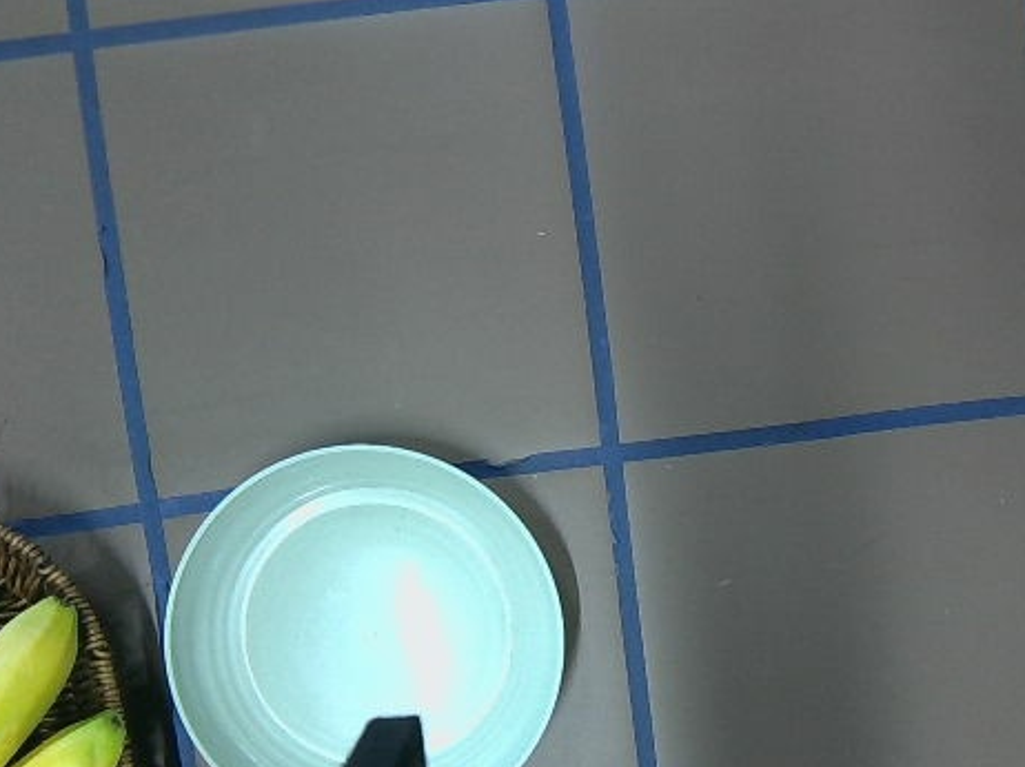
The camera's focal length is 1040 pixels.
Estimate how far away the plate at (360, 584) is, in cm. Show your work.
Actual size ≈ 19.4 cm
Opposite edges: (165, 636), (562, 636)
Size in the image = 562 − 165 = 397 px
Depth = focal length × actual size / size in the image = 1040 × 19.4 / 397 = 50.8 cm
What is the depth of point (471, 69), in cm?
51.4
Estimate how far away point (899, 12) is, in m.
0.514
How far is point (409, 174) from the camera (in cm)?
51.7
